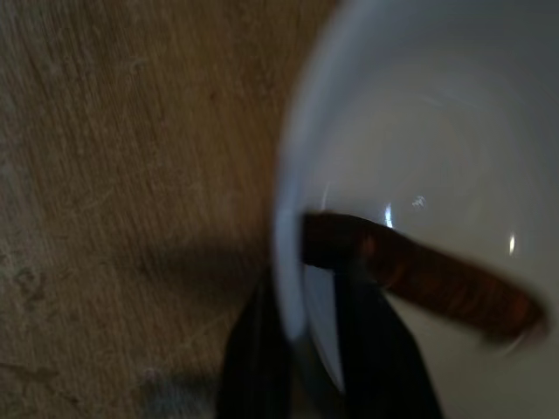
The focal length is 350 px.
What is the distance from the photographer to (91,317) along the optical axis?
0.117 m

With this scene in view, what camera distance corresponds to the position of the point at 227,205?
12.5cm

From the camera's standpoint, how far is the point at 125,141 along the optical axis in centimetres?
12.1

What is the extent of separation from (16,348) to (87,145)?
69 millimetres

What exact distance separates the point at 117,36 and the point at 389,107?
0.097 metres

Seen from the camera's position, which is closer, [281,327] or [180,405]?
[281,327]

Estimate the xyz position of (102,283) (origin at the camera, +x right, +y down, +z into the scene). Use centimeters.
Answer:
(-5.9, 2.6, 11.8)

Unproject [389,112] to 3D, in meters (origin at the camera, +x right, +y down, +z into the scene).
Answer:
(0.036, -0.031, 0.116)

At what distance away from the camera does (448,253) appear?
121 millimetres

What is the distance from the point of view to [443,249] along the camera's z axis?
0.398ft

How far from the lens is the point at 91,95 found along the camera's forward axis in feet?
0.394

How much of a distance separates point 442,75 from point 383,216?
0.167 feet

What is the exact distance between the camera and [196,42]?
5.00 inches

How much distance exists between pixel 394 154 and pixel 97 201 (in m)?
0.101

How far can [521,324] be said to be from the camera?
11.9 centimetres

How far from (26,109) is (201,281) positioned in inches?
3.20

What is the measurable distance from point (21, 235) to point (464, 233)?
0.488 ft

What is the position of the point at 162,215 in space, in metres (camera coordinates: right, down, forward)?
(-0.040, 0.003, 0.122)

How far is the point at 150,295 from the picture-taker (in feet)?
0.397

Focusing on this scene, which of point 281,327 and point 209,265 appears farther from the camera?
point 209,265

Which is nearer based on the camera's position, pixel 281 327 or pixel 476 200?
pixel 281 327
